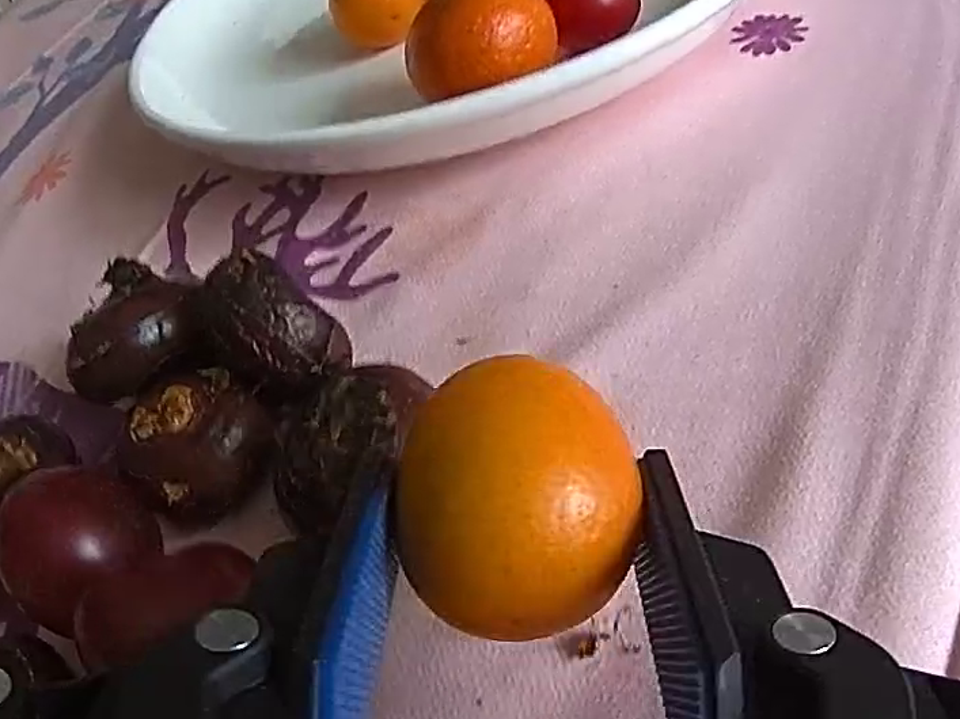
As for the red fruit at column 72, row 524 and the plate at column 238, row 71, the farther away is the plate.
From the image, the width of the orange fruit at column 516, row 505 is estimated at 3.2 centimeters.
